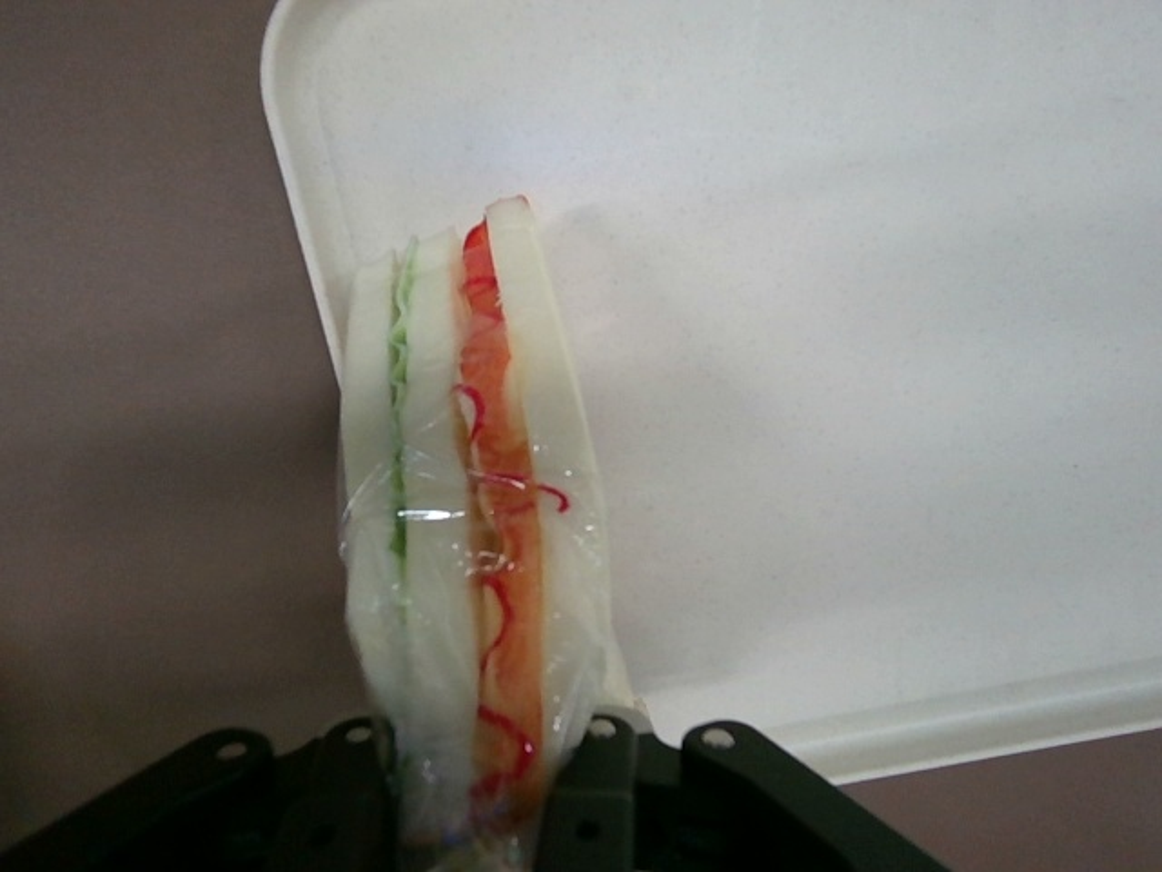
Input: What's the z-distance of the triangular white-bread sandwich at pixel (478, 554) from the camera? (Unit: inches)
Output: 5.2 inches.
Input: Can I get the width of the triangular white-bread sandwich at pixel (478, 554)? (Unit: inches)
Output: 2.0 inches.
